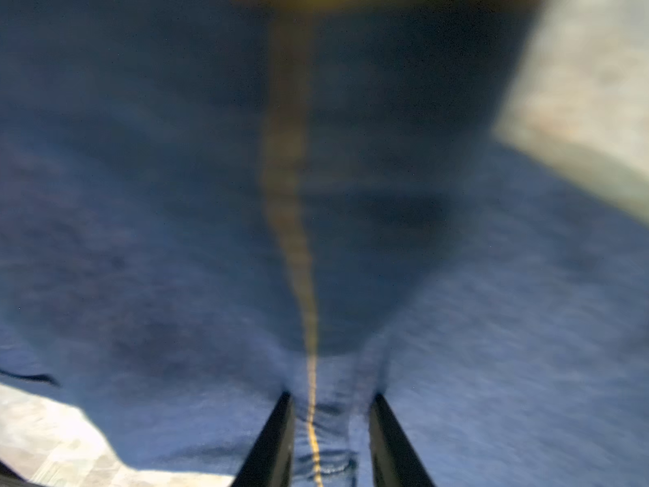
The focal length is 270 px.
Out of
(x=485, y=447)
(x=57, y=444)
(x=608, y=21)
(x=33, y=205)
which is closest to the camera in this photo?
(x=608, y=21)

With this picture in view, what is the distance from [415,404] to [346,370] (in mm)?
27

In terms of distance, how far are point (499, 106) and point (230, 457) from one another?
15.5cm

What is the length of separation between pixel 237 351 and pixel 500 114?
82 millimetres

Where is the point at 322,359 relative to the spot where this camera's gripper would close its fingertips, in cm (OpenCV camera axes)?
(0.0, -2.2, -1.5)

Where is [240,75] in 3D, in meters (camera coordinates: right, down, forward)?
(-0.014, -0.026, 0.045)

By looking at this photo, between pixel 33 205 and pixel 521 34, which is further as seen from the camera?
pixel 33 205

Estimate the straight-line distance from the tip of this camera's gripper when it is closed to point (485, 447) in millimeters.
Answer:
58

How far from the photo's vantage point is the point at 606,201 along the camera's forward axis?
46mm

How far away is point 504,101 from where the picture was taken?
41 mm

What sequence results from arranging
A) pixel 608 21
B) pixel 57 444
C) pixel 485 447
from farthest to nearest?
pixel 57 444 → pixel 485 447 → pixel 608 21

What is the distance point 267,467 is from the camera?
0.202 feet

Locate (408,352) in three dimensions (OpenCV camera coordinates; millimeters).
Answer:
(22, 27, 72)

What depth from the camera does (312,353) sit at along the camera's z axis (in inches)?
3.03

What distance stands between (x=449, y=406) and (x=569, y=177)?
0.068 meters

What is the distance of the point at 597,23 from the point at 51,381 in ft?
0.599

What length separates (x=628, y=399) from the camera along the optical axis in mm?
69

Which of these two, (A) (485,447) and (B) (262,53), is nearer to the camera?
(B) (262,53)

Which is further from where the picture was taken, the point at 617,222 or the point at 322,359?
the point at 322,359

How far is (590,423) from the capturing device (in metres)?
0.077

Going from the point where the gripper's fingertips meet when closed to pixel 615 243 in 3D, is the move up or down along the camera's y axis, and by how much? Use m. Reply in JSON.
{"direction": "up", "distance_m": 0.053}

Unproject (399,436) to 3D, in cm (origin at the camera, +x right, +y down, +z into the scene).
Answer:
(2.0, 4.8, 7.1)

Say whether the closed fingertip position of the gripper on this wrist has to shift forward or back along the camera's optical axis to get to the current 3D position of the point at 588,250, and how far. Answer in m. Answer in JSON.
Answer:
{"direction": "back", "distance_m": 0.042}

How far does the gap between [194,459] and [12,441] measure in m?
0.195

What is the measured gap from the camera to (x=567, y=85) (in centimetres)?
4.0

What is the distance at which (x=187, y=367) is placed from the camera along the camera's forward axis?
89 millimetres

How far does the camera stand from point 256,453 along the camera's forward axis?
66 millimetres
